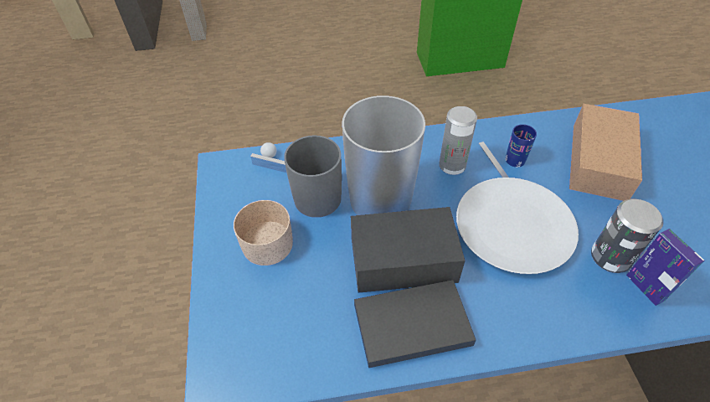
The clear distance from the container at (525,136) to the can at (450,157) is 7.9 cm.
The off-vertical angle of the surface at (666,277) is 0 deg.
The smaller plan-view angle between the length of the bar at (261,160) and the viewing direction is 70 deg.
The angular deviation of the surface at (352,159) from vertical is 2 deg.
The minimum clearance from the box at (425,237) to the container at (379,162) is 2.2 cm.
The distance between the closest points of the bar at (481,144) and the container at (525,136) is 1.7 cm.
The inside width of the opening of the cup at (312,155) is 9.1 cm.
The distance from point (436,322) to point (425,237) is 13.3 cm.
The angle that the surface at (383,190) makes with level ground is 87 deg.
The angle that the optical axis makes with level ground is 51 deg.
